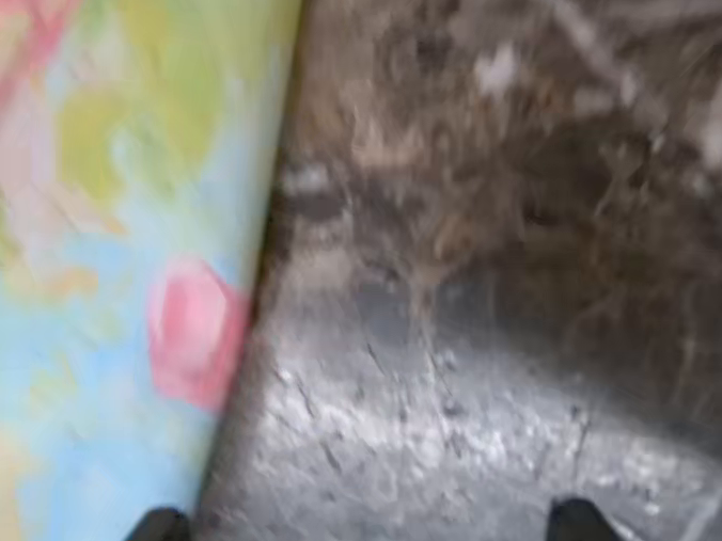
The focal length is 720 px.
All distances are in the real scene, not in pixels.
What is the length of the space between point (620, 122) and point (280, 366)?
8.6cm

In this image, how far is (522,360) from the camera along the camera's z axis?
0.14m

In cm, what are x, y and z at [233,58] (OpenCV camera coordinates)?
(-2.5, -4.0, 13.8)

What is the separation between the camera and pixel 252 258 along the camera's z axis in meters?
0.15

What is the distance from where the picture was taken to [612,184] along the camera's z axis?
130mm

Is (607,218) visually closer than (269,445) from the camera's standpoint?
Yes

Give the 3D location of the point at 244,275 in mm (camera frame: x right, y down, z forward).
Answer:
(-24, 0, 152)

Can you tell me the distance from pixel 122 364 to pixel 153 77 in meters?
0.06

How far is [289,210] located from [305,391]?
0.04 meters

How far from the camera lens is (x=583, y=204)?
5.24 inches

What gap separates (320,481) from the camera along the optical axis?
16.7 cm

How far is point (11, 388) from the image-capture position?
0.17 metres

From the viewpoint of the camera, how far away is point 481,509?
0.15 m

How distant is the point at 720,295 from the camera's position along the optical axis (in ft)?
0.42

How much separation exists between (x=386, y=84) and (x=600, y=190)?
4.5 cm

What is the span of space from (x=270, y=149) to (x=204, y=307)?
0.03 meters

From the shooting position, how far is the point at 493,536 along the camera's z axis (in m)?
0.16

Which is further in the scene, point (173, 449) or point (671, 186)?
point (173, 449)

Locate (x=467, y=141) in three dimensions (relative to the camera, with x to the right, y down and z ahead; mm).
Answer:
(21, -24, 137)
